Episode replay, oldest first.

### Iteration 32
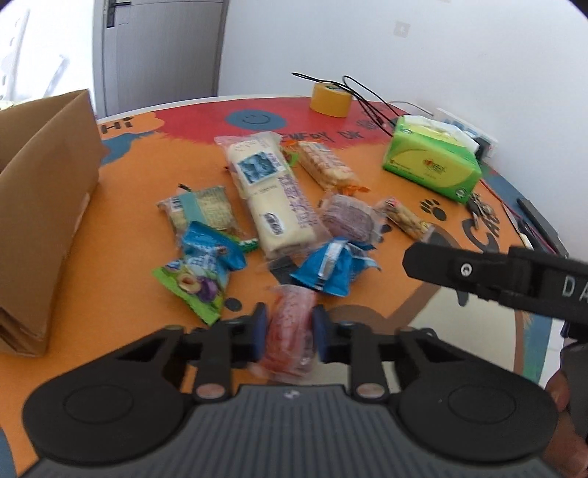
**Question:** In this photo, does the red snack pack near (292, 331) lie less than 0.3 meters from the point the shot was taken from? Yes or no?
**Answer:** yes


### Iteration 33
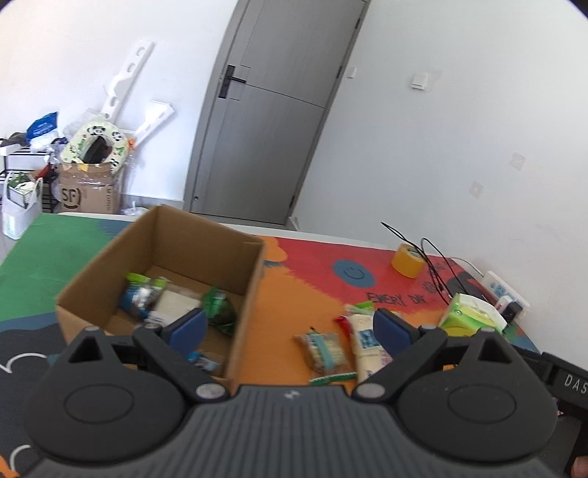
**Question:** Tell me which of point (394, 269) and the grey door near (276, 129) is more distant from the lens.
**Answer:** the grey door near (276, 129)

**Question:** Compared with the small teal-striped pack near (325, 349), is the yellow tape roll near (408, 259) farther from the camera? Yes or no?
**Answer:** yes

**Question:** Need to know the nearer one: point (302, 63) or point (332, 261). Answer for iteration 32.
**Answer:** point (332, 261)

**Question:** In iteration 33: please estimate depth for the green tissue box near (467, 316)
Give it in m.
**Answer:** around 0.413 meters

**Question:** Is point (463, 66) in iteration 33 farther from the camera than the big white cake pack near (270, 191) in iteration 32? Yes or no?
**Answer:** yes

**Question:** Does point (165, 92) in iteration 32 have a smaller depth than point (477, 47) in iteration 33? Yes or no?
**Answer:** no

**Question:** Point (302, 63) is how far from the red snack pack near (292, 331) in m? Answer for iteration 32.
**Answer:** around 1.207 meters

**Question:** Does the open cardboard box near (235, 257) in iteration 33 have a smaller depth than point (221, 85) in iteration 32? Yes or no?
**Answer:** yes

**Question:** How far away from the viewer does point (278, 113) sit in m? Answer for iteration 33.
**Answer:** around 1.763 meters

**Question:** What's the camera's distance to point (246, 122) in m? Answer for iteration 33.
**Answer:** around 1.734 meters

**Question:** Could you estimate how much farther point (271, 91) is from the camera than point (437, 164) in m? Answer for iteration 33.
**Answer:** around 0.668 meters

